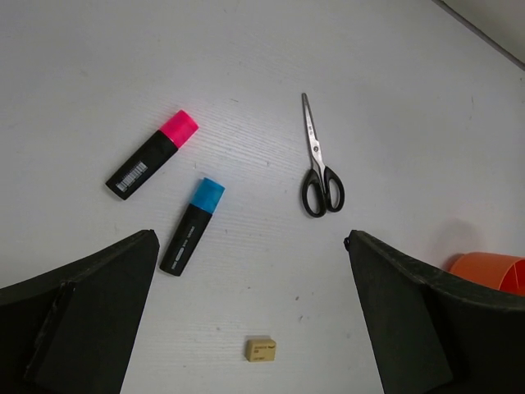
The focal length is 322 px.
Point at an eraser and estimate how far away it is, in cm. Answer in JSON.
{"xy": [260, 349], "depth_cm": 37.2}
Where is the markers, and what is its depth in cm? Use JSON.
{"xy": [153, 153], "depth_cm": 30.8}
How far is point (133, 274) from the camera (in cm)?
12.4
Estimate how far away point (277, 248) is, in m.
0.391
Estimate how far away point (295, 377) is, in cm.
40.8
